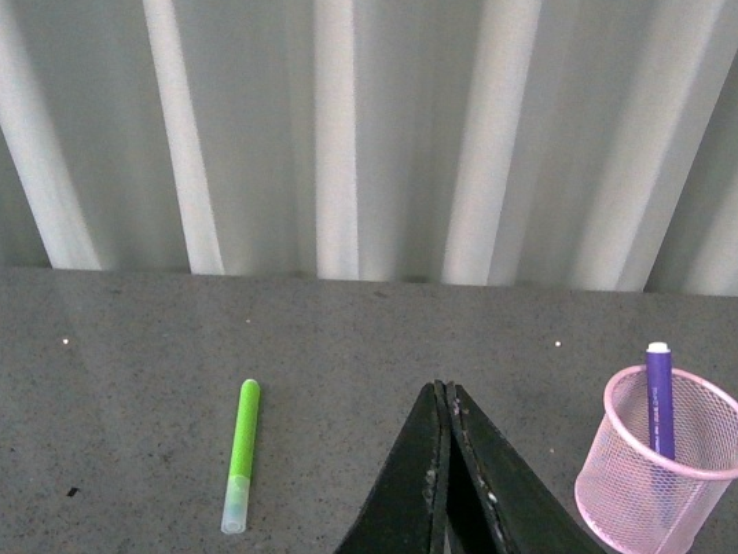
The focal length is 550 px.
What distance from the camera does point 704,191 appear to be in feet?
1.967

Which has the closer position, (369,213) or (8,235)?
(369,213)

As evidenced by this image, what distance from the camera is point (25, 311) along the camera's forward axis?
1.835 ft

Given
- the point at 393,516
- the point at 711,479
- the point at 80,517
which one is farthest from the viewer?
the point at 80,517

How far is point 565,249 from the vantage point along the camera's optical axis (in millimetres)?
653

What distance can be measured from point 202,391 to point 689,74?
1.697 feet

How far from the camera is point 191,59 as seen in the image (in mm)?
484

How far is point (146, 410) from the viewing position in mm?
447

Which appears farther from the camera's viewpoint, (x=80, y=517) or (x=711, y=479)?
(x=80, y=517)

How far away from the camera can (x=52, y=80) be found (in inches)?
20.28

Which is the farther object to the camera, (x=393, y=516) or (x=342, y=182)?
(x=342, y=182)

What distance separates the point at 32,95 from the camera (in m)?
0.510

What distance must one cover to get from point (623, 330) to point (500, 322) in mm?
129

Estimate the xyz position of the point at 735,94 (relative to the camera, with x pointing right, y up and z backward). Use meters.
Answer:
(0.369, 0.184, -0.540)

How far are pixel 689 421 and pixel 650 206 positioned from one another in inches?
11.01

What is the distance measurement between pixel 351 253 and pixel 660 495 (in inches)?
14.94

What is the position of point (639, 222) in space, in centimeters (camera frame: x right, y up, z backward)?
(29.1, 5.9, -57.9)

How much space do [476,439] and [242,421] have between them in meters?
0.374

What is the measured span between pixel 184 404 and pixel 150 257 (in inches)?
10.50

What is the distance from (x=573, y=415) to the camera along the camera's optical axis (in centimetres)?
45.7

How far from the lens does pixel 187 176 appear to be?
55.3 cm

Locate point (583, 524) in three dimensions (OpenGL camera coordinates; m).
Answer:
(0.148, -0.171, -0.368)

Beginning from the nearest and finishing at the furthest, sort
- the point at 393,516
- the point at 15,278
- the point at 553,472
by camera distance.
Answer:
the point at 393,516 < the point at 553,472 < the point at 15,278
